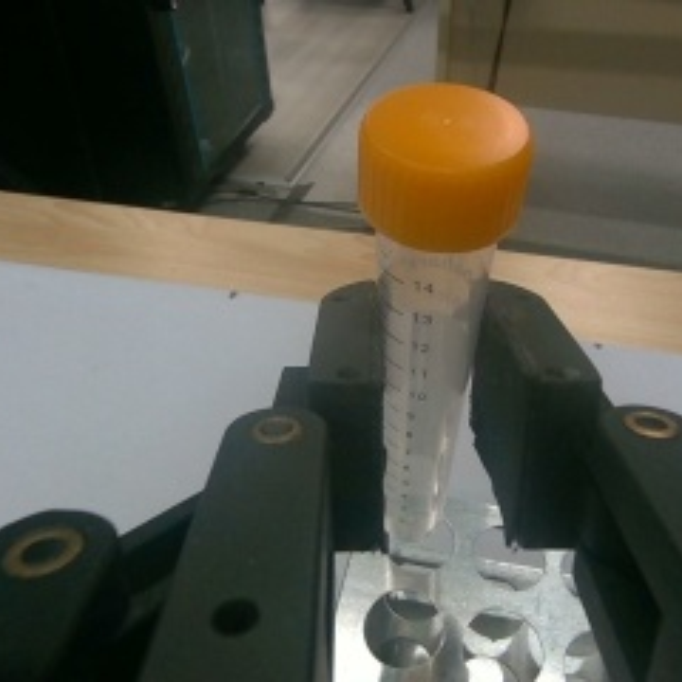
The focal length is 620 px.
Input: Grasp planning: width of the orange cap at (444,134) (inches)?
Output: 0.7 inches
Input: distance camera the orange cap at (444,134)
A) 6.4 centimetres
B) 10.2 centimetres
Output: A
